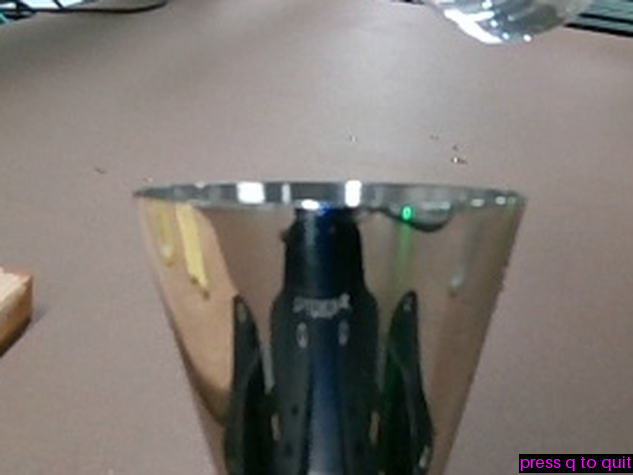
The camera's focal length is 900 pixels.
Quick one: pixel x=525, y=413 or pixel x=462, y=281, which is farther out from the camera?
Pixel x=525, y=413

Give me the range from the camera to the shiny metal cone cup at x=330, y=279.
About 9.9cm

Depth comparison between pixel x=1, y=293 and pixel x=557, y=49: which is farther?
Pixel x=557, y=49

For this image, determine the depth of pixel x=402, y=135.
About 62.2cm

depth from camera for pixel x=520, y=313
About 38.1cm

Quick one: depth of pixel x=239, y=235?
About 9.8cm

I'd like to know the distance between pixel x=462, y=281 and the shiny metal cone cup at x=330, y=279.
About 1.7cm

